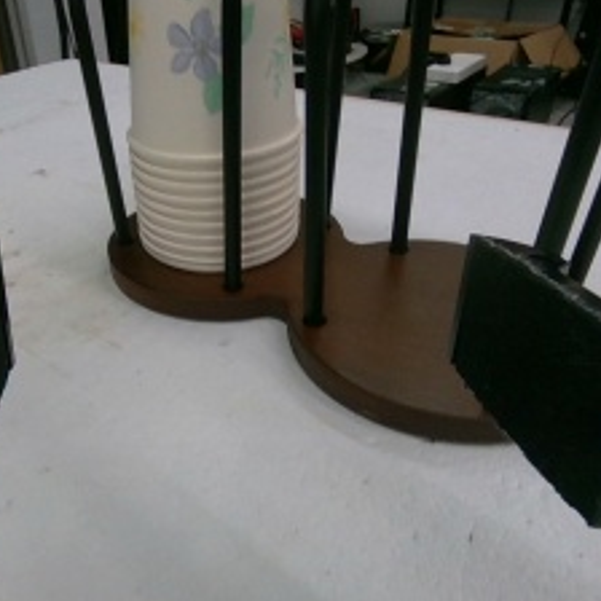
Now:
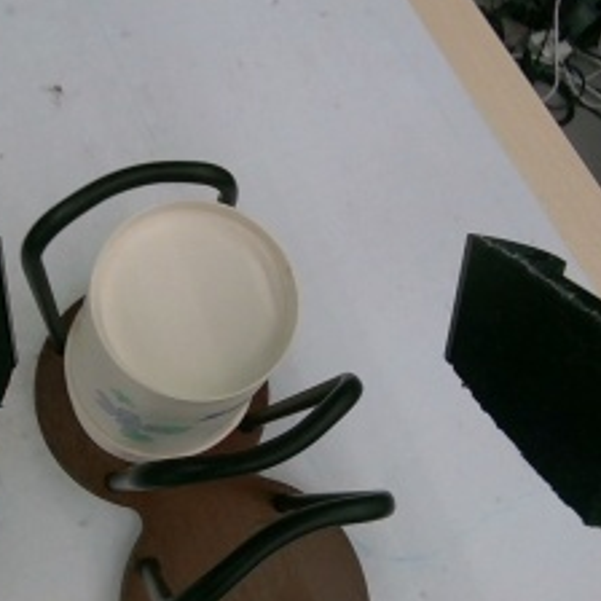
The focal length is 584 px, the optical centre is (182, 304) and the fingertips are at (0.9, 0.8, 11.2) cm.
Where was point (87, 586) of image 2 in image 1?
[262, 378]
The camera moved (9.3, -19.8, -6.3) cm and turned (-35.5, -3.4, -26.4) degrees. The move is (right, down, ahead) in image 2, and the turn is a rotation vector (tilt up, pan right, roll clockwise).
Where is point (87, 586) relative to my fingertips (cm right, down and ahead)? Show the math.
In image 1: (262, 378)
Lens distortion: small
With the camera's turn undone = (262, 378) rotated by (35.5, 3.4, 26.4) degrees = (352, 47)
Parallax in y = 47 - 586 = -539 px
Pixels from centre = 47 - 304 = -257 px
Depth = (focal length * move down - pixels from centre * move ahead) / parallax = (584 * (-19.8) - (-257) * (-6.3)) / (-539) = (-11563.2 - 1619.1) / (-539) = -13182.3 / (-539) = 24.5 cm
Right of the camera = (x - centre x) * depth / focal length = (87 - 182) * 24.5 / 584 = -4.0 cm
Down from the camera = (y - centre y) * depth / focal length = (586 - 304) * 24.5 / 584 = 11.8 cm
Offset = (right, down, depth) - fingertips = (-4.0, 11.8, 24.5) - (0.9, 0.8, 11.2) = (-4.9, 11.0, 13.3) cm
Is that point where the fingertips would close? no
